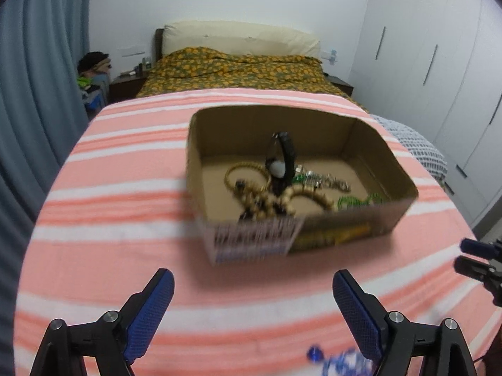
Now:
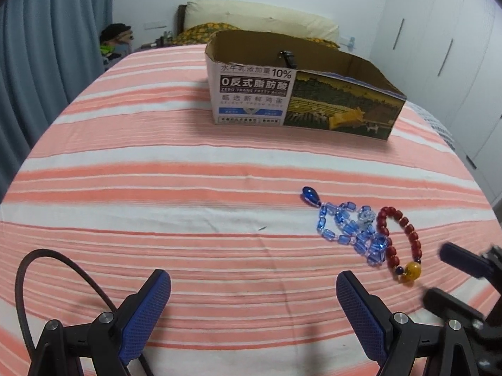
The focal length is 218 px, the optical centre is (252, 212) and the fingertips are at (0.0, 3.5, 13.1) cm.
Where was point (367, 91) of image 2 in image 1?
[379, 211]
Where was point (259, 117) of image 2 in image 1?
[260, 254]
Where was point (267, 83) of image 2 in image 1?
[270, 233]
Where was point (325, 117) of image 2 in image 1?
[331, 239]
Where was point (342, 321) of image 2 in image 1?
out of view
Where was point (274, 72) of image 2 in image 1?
[277, 224]
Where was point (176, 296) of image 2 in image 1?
out of view
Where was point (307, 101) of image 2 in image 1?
[314, 233]
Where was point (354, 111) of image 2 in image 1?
[362, 226]
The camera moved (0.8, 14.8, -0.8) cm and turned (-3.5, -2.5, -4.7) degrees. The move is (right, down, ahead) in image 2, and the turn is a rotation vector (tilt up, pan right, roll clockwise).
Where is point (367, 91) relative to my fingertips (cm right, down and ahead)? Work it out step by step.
Same point in image 1: (379, 211)
Lens distortion: too large to triangulate
Depth by eye ≈ 21.6 cm
Right of the camera ≈ 14.5 cm
Down from the camera ≈ -15.3 cm
Offset = (right, down, depth) − fingertips = (14.5, -15.3, 21.6) − (0.0, 3.5, 13.1) = (14.5, -18.8, 8.5) cm
Between the fingers? no
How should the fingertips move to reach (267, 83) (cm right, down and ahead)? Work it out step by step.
Same point in image 1: (270, 233)
Lens distortion: too large to triangulate
Depth by eye ≈ 20.6 cm
Right of the camera ≈ 1.6 cm
Down from the camera ≈ -14.0 cm
Offset = (right, down, depth) − fingertips = (1.6, -14.0, 20.6) − (0.0, 3.5, 13.1) = (1.6, -17.5, 7.5) cm
Between the fingers? no
